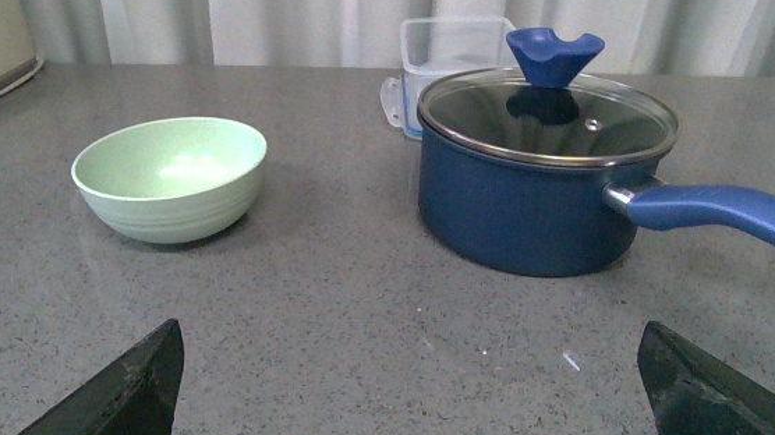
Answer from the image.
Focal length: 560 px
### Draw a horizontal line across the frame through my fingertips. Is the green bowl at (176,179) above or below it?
In the frame, the green bowl at (176,179) is above the fingertips.

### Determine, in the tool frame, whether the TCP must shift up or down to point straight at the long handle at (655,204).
The gripper should go down.

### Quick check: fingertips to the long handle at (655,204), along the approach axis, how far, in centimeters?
Looks like 18.4 cm.

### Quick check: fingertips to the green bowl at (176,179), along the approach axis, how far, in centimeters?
Looks like 32.8 cm.

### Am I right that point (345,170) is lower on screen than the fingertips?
No.

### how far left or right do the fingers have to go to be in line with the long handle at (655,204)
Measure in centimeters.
Around 15.4 cm to the right.

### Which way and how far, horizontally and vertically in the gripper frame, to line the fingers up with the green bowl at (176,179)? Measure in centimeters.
Move the gripper 15.5 cm to the left and 13.5 cm down.

